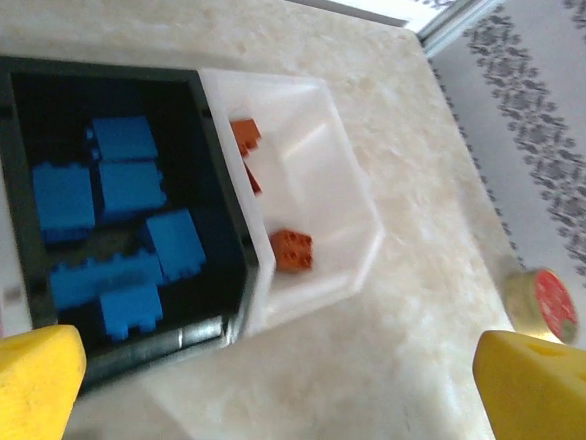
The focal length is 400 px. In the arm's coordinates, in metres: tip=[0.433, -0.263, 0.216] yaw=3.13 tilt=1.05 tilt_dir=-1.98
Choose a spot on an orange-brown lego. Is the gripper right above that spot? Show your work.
Orange-brown lego: pixel (292, 246)
Where the gripper would land: (113, 379)
Gap right in the picture ≈ 0.126 m
Gap up in the picture ≈ 0.106 m
Picture right, in the arm's axes = (cos(yaw), sin(yaw)) = (cos(3.13), sin(3.13)) = (-1.000, 0.012)
Picture up, in the arm's axes = (-sin(yaw), cos(yaw)) = (-0.012, -1.000)
Move = gap right × picture right + gap up × picture up = 0.126 × (-1.000, 0.012) + 0.106 × (-0.012, -1.000) = (-0.127, -0.104) m
New position = tip + move = (0.433, -0.263) + (-0.127, -0.104) = (0.306, -0.367) m
Length of the move = √((-0.127)² + (-0.104)²) = 0.164 m
Lined up (within 0.02 m)? 0.164 ≥ 0.02, so no
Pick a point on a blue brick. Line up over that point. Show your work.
Blue brick: pixel (132, 306)
Where the gripper would land: (113, 379)
Gap right in the picture ≈ 0.000 m
Gap up in the picture ≈ 0.037 m
Picture right, in the arm's axes = (cos(yaw), sin(yaw)) = (cos(3.13), sin(3.13)) = (-1.000, 0.012)
Picture up, in the arm's axes = (-sin(yaw), cos(yaw)) = (-0.012, -1.000)
Move = gap right × picture right + gap up × picture up = 0.000 × (-1.000, 0.012) + 0.037 × (-0.012, -1.000) = (0.000, -0.037) m
New position = tip + move = (0.433, -0.263) + (0.000, -0.037) = (0.433, -0.300) m
Length of the move = √(0.000² + (-0.037)²) = 0.037 m
Lined up already (within 0.02 m)? 0.037 ≥ 0.02, so no
